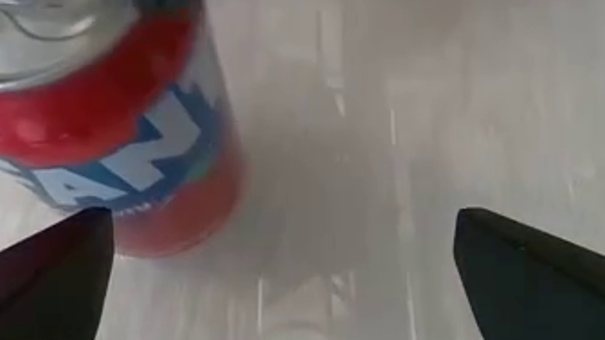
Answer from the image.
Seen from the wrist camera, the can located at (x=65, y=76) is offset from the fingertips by 4.1 cm left.
